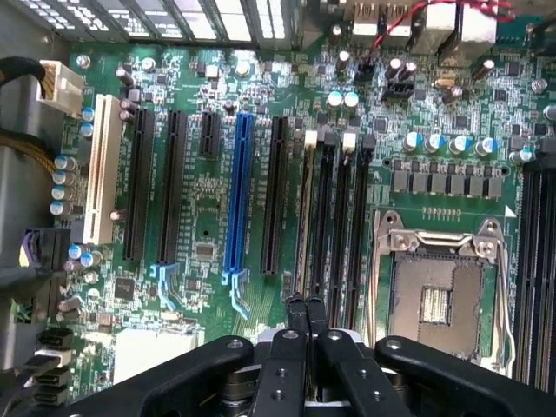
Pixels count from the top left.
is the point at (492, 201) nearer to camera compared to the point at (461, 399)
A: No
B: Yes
A: No
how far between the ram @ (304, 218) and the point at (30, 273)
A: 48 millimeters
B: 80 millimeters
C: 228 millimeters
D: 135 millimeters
D: 135 millimeters
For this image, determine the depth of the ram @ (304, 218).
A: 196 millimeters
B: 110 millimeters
A: 196 millimeters
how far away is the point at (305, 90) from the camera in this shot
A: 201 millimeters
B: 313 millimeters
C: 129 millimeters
A: 201 millimeters
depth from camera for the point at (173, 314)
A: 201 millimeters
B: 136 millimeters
A: 201 millimeters
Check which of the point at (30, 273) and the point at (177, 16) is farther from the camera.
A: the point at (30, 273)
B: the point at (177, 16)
B: the point at (177, 16)
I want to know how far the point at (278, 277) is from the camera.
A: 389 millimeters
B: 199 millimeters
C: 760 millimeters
B: 199 millimeters
